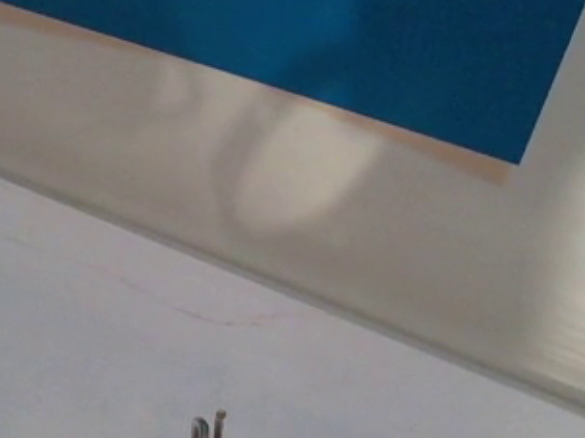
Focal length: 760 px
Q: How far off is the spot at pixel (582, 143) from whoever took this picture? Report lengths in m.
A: 0.475
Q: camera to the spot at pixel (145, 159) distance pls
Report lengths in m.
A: 0.588
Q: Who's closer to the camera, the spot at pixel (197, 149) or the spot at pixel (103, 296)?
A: spot at pixel (103, 296)
